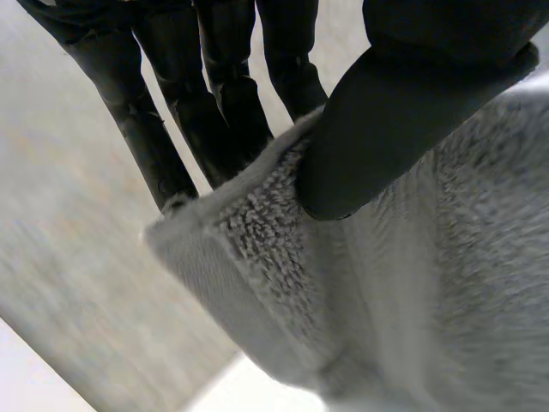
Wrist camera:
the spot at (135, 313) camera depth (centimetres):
65.1
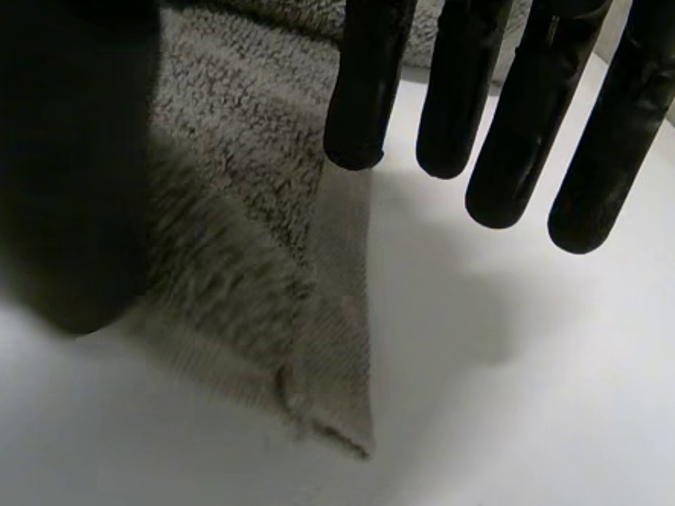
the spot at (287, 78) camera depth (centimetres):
19.8
